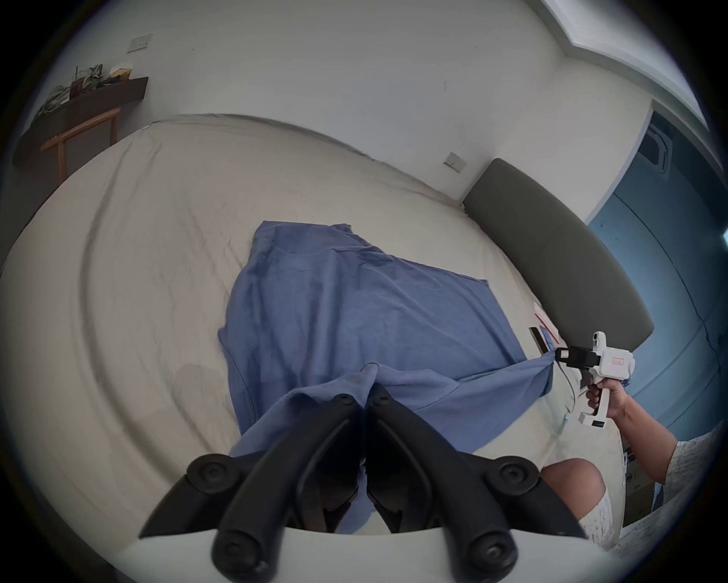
Give the depth of the point at (321,268) relative to the camera.
11.8 inches
distance camera the point at (488,154)
47.1 inches
What's the z-distance of the point at (531,279) from the camera?
38.2 inches
